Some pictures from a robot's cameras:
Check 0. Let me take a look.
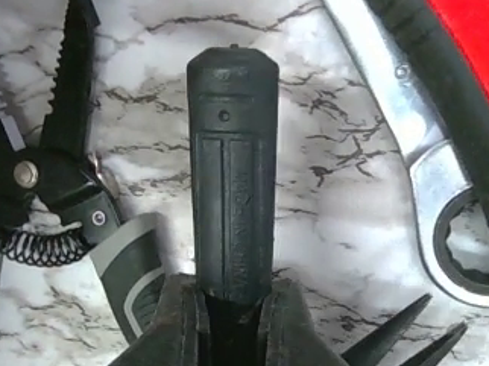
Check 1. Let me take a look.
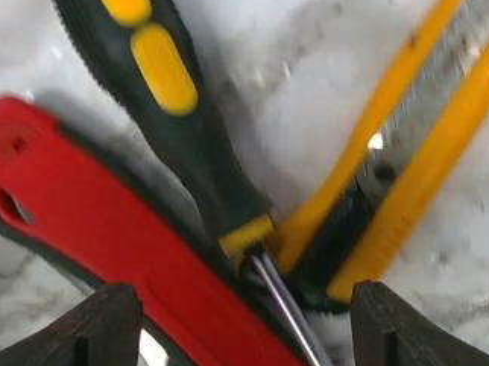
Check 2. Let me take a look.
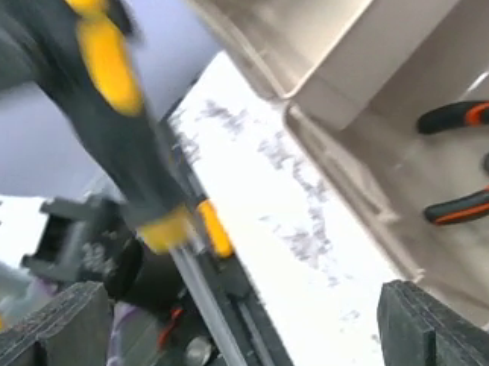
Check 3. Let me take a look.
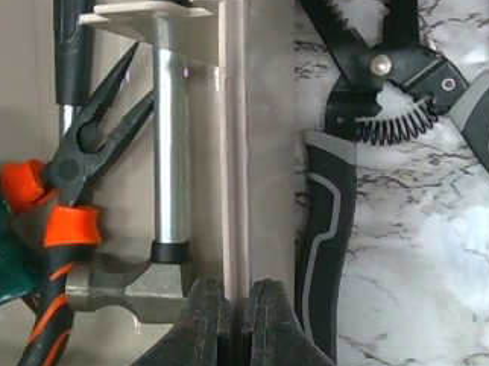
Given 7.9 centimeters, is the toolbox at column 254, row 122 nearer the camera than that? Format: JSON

{"value": false}

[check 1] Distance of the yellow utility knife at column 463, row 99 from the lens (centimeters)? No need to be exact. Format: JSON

{"value_cm": 16}

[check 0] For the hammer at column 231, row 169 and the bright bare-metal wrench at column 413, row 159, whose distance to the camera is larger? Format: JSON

{"value": "bright bare-metal wrench"}

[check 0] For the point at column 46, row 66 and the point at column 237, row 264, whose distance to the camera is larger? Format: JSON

{"value": "point at column 46, row 66"}

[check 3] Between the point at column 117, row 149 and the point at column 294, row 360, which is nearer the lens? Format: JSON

{"value": "point at column 294, row 360"}

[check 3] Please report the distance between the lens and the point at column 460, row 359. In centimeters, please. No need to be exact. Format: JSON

{"value_cm": 22}

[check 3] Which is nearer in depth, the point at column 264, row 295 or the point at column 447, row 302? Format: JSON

{"value": "point at column 264, row 295"}

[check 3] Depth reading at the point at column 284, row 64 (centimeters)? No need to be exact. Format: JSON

{"value_cm": 18}

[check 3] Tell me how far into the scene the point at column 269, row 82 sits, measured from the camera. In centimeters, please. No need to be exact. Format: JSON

{"value_cm": 16}

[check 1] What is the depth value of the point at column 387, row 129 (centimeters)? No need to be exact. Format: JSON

{"value_cm": 16}

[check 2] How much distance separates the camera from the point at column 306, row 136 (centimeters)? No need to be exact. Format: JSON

{"value_cm": 39}

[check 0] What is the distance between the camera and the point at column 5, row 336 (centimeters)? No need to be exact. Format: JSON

{"value_cm": 19}

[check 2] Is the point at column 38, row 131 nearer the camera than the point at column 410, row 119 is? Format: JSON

{"value": false}

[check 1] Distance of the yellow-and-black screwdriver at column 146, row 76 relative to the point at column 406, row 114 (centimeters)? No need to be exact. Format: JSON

{"value_cm": 7}

